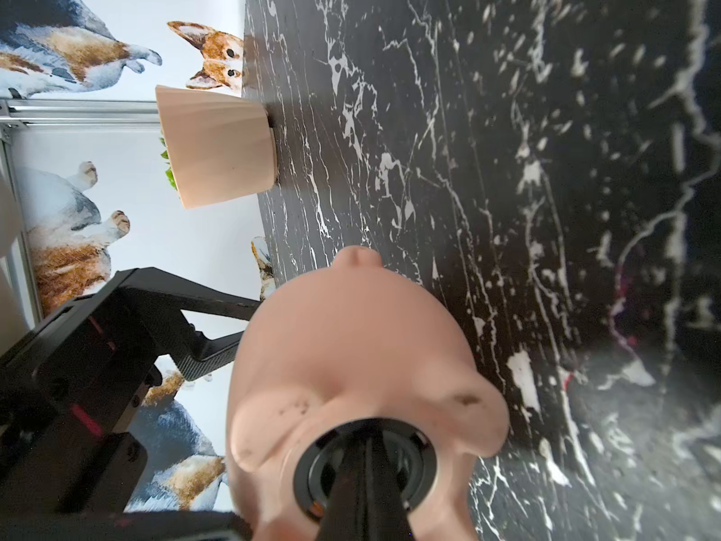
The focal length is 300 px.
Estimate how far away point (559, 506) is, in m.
0.106
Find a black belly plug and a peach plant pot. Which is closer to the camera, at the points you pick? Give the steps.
Black belly plug: at (305, 469), depth ≈ 8.2 cm
Peach plant pot: at (216, 145), depth ≈ 35.1 cm
Depths: 8.2 < 35.1
Closer: black belly plug
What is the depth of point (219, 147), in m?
0.353
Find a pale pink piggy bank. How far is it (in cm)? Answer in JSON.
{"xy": [351, 337], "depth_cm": 8.3}
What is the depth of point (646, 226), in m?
0.071
